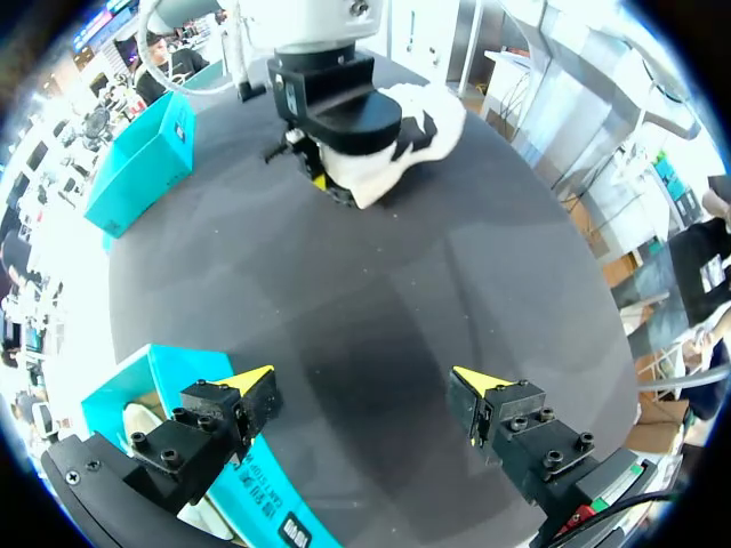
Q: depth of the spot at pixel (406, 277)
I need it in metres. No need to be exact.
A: 0.31 m from the camera.
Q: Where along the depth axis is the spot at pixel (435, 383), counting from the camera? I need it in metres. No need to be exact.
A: 0.27 m, roughly.
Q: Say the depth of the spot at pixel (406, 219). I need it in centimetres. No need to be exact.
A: That's 34 cm.
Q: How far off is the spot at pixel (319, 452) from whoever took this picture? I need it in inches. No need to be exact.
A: 10 in.
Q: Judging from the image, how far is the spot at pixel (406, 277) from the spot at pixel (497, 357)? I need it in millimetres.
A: ~167 mm
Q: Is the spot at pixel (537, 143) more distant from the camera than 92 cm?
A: no
